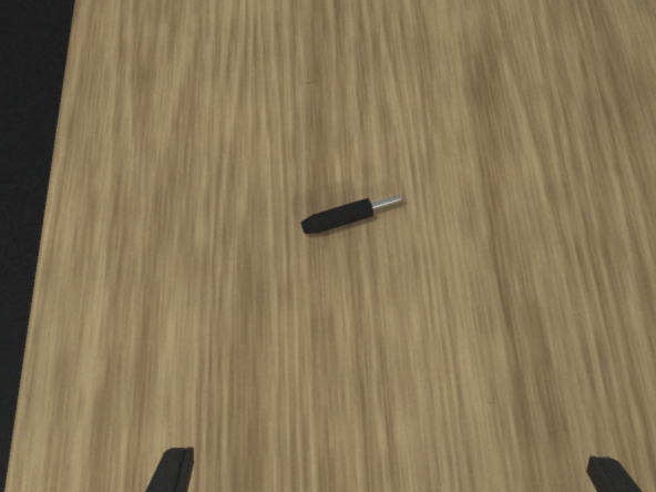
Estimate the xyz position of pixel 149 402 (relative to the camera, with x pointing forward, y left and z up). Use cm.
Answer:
(33.6, 8.6, -7.5)

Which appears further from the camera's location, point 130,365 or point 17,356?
point 17,356

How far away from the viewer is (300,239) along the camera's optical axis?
0.378 m

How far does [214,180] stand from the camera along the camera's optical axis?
39.4cm

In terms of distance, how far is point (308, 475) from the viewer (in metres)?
0.323

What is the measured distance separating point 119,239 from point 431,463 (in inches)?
7.73

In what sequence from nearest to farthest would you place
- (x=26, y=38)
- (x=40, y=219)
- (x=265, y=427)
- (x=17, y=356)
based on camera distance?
1. (x=265, y=427)
2. (x=17, y=356)
3. (x=40, y=219)
4. (x=26, y=38)

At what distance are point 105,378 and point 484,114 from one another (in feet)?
0.843

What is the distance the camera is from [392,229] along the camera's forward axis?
38.2cm

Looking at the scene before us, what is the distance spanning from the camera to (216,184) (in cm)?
39.3

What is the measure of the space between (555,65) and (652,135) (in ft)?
0.232

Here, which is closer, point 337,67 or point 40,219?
point 337,67

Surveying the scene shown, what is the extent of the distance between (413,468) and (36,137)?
1.404 meters

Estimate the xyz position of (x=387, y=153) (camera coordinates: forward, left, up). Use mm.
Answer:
(405, -34, 53)

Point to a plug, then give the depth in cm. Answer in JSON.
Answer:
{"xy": [345, 214], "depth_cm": 37.5}

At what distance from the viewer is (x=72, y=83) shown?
42.2 cm

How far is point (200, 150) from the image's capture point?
40.3 centimetres

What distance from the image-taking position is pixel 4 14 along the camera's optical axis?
167.3 centimetres
